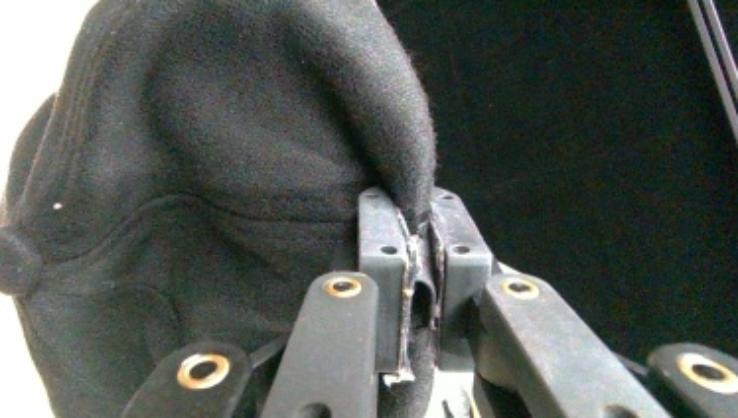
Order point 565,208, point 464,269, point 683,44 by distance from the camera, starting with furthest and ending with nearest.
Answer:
point 565,208, point 683,44, point 464,269

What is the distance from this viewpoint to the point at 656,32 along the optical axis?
98.1 cm

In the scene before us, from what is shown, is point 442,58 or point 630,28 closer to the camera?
point 630,28

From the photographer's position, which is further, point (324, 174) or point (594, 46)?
point (594, 46)

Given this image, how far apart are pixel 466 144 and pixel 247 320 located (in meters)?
1.287

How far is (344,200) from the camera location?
0.126m

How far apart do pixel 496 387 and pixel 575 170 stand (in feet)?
3.949

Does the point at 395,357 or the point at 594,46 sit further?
the point at 594,46

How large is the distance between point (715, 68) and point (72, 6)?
114.8cm

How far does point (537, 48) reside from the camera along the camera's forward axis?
1.171 m

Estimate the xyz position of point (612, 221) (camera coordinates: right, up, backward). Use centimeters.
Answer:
(62.8, -3.3, -109.9)

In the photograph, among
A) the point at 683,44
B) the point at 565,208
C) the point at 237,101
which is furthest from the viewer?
the point at 565,208

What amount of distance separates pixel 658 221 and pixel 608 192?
0.129 m

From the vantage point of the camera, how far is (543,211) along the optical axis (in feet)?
3.998

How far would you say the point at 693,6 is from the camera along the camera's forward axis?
0.920 metres

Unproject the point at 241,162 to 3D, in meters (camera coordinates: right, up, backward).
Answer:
(-0.038, 0.014, -0.127)

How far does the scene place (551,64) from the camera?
1152 mm

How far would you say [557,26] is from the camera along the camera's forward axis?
1.127m

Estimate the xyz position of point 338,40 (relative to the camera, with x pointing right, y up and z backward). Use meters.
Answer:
(-0.007, 0.041, -0.102)

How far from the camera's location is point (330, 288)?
0.075 m

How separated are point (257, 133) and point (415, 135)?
0.050m

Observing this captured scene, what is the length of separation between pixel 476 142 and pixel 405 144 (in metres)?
1.290

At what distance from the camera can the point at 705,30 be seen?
0.914 metres
